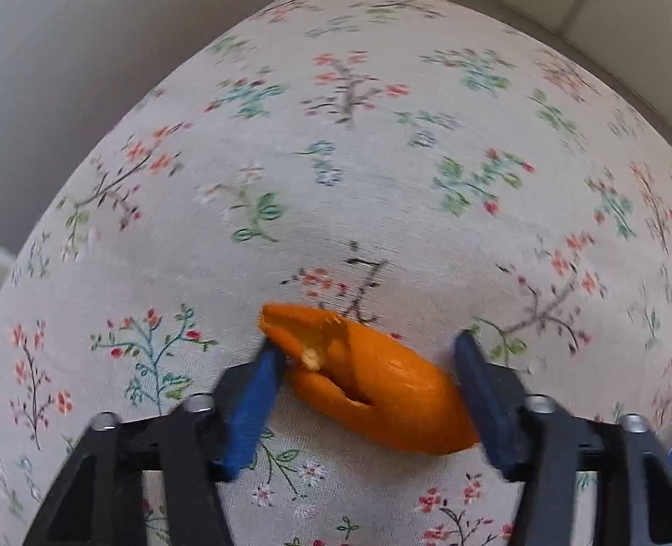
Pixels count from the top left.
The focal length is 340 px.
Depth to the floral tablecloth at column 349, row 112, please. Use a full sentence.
Judging by eye, the floral tablecloth at column 349, row 112 is 14.5 centimetres from the camera.

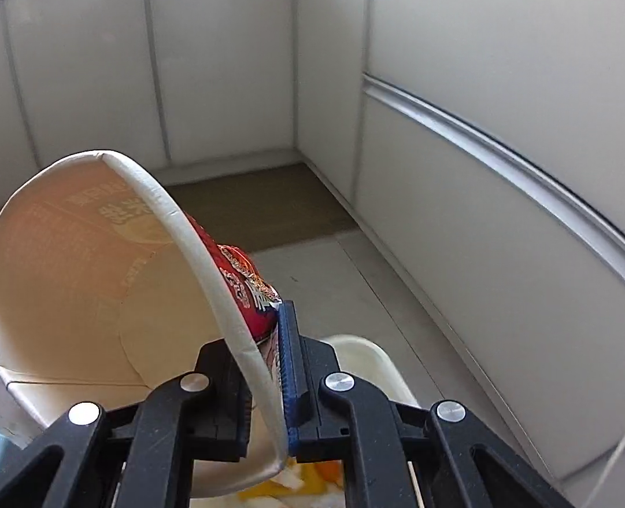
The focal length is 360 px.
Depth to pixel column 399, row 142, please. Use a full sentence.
Judging by eye, pixel column 399, row 142 is 59.5 centimetres from the camera.

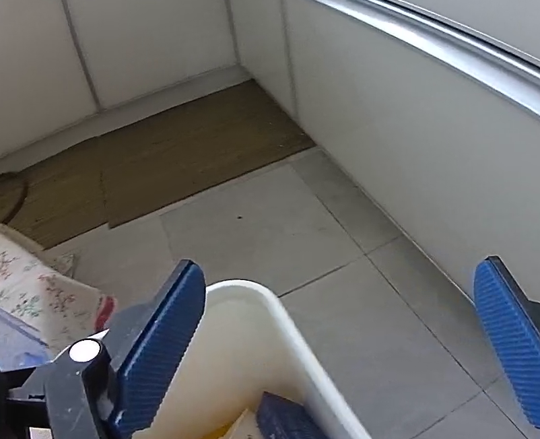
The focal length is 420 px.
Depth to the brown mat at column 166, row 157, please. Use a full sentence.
Judging by eye, the brown mat at column 166, row 157 is 95.2 centimetres from the camera.

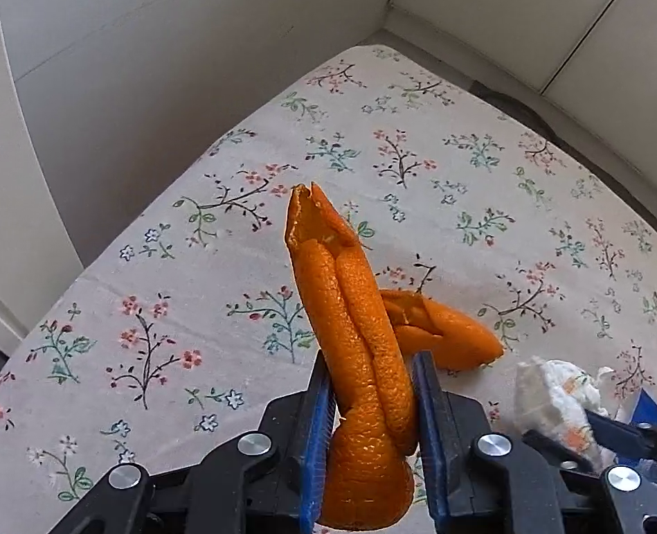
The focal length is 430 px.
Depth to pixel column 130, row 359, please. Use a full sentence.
Judging by eye, pixel column 130, row 359 is 19.9 centimetres from the camera.

